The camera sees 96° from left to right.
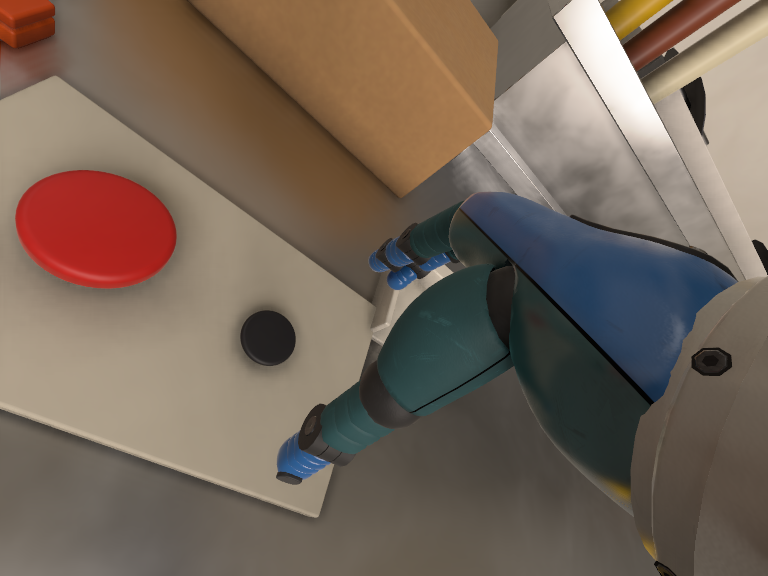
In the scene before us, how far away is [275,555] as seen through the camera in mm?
197

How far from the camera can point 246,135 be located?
0.962 ft

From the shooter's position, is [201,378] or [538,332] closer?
[538,332]

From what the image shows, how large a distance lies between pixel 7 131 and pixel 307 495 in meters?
0.254

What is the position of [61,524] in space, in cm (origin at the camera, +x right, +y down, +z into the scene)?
(-13.9, 10.2, 14.9)

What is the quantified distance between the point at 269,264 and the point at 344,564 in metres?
0.204

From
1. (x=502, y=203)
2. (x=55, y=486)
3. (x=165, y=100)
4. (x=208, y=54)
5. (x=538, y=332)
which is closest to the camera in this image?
(x=538, y=332)

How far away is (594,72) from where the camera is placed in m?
0.510

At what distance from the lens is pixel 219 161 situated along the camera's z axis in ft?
0.874

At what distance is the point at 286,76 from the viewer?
330 mm

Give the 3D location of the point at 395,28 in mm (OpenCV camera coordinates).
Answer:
(9, -211, 281)

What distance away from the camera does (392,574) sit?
23.9 centimetres

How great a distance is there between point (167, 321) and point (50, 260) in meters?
0.059

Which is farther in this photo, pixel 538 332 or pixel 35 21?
pixel 35 21

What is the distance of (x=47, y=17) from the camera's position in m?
0.206

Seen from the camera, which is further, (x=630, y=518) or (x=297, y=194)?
(x=630, y=518)

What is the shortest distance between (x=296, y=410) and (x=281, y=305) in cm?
7.2

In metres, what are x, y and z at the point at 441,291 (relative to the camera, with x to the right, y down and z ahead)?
(0.015, 0.001, 0.090)

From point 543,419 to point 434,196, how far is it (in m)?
0.431

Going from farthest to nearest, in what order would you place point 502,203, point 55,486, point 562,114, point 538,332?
point 562,114, point 55,486, point 502,203, point 538,332

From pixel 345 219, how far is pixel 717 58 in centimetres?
64.0

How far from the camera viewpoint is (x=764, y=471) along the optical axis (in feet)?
0.113

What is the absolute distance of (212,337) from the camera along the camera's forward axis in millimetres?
206
